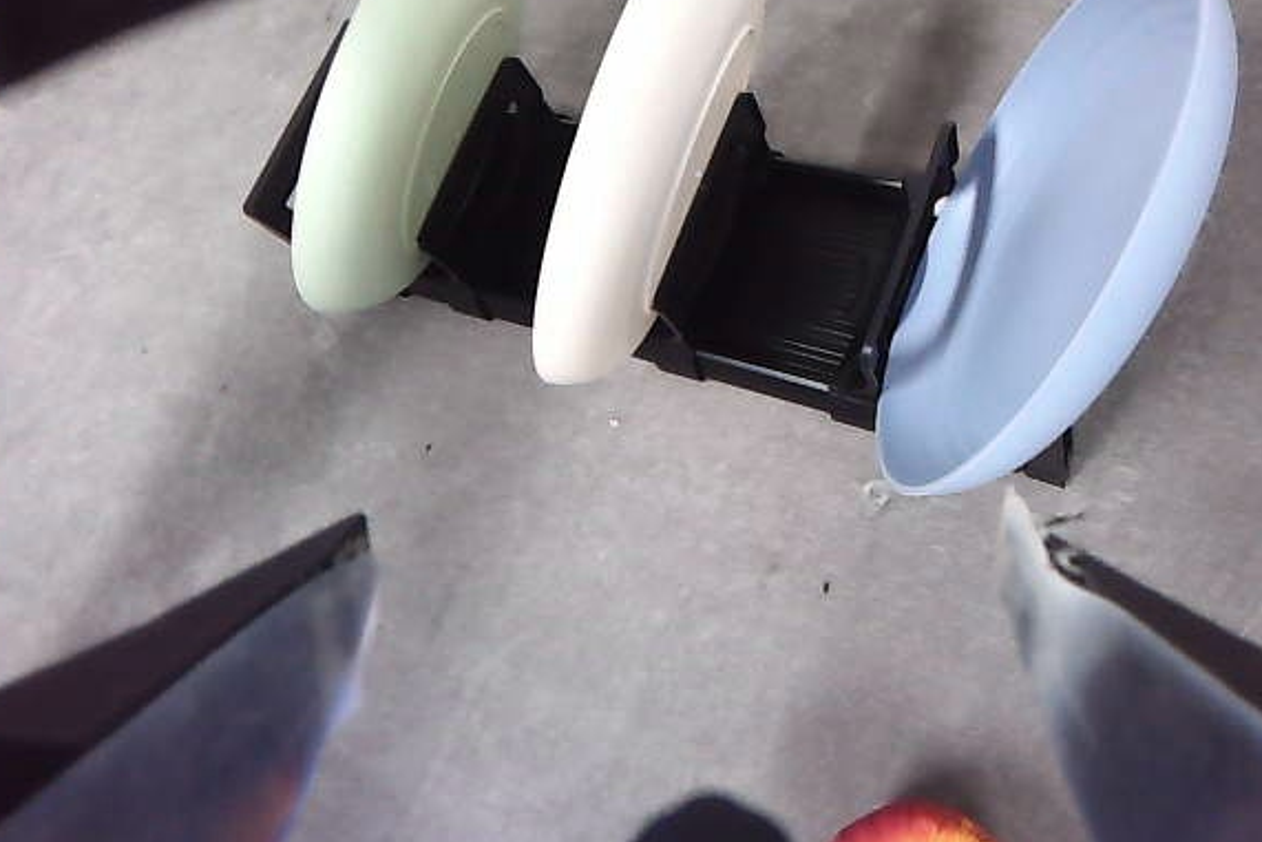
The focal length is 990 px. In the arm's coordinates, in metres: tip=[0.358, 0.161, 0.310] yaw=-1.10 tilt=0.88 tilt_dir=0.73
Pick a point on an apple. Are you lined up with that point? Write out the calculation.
Apple: at (916, 840)
Where the gripper would land, going straight down: (917, 748)
Gap right in the picture ≈ 0.003 m
Gap up in the picture ≈ -0.032 m
Picture right, in the arm's axes = (cos(yaw), sin(yaw)) = (cos(-1.10), sin(-1.10)) = (0.454, -0.891)
Picture up, in the arm's axes = (-sin(yaw), cos(yaw)) = (0.891, 0.454)
Move = gap right · picture right + gap up · picture up = 0.003 · (0.454, -0.891) + (-0.032) · (0.891, 0.454) = (-0.027, -0.017) m
Goal = tip + move = (0.358, 0.161) + (-0.027, -0.017) = (0.331, 0.144) m
Distance to move = √((-0.027)² + (-0.017)²) = 0.032 m
Lined up (within 0.02 m)? 0.032 ≥ 0.02, so no
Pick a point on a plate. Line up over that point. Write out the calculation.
Plate: at (1073, 211)
Where the gripper would land, going straight down: (917, 748)
Gap right in the picture ≈ 0.081 m
Gap up in the picture ≈ 0.173 m
Picture right, in the arm's axes = (cos(yaw), sin(yaw)) = (cos(-1.10), sin(-1.10)) = (0.454, -0.891)
Picture up, in the arm's axes = (-sin(yaw), cos(yaw)) = (0.891, 0.454)
Move = gap right · picture right + gap up · picture up = 0.081 · (0.454, -0.891) + 0.173 · (0.891, 0.454) = (0.191, 0.006) m
Goal = tip + move = (0.358, 0.161) + (0.191, 0.006) = (0.549, 0.167) m
Distance to move = √(0.191² + 0.006²) = 0.191 m
Lined up already (within 0.02 m)? 0.191 ≥ 0.02, so no
